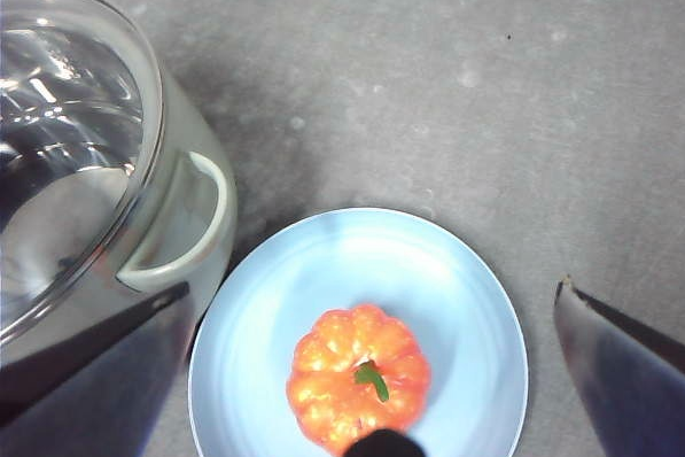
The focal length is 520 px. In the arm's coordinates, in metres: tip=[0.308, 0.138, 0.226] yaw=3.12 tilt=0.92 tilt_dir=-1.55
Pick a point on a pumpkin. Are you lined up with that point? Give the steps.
Pumpkin: pixel (357, 371)
Where the gripper would land, going straight down: (387, 400)
Error right in the image ≈ -0.016 m
Error up in the image ≈ 0.016 m
Image right, in the arm's axes = (cos(yaw), sin(yaw)) = (cos(3.12), sin(3.12)) = (-1.000, 0.022)
Image up, in the arm's axes = (-sin(yaw), cos(yaw)) = (-0.022, -1.000)
Move = error right * image right + error up * image up = -0.016 * (-1.000, 0.022) + 0.016 * (-0.022, -1.000) = (0.016, -0.016) m
New position = tip + move = (0.308, 0.138) + (0.016, -0.016) = (0.324, 0.122) m
Length of the move = sqrt(0.016^2 + (-0.016)^2) = 0.023 m
Lined up (within 0.02 m)? 0.023 >= 0.02, so no
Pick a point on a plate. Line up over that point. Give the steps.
Plate: pixel (459, 289)
Where the gripper would land, going straight down: (387, 400)
Error right in the image ≈ 0.047 m
Error up in the image ≈ 0.078 m
Image right, in the arm's axes = (cos(yaw), sin(yaw)) = (cos(3.12), sin(3.12)) = (-1.000, 0.022)
Image up, in the arm's axes = (-sin(yaw), cos(yaw)) = (-0.022, -1.000)
Move = error right * image right + error up * image up = 0.047 * (-1.000, 0.022) + 0.078 * (-0.022, -1.000) = (-0.049, -0.077) m
New position = tip + move = (0.308, 0.138) + (-0.049, -0.077) = (0.259, 0.061) m
Length of the move = sqrt((-0.049)^2 + (-0.077)^2) = 0.091 m
Lined up before the move (within 0.02 m)? 0.091 >= 0.02, so no
